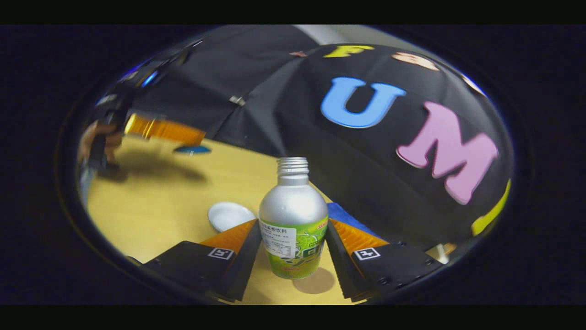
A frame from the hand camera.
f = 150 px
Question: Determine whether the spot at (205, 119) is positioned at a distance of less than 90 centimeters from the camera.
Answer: yes

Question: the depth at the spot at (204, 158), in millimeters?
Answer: 342 millimeters

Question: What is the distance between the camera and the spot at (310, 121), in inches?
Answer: 22.5 inches

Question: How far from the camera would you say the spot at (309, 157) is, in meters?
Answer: 0.644 meters

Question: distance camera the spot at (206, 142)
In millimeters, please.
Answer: 435 millimeters

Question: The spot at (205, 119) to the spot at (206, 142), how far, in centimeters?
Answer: 23.2 centimeters

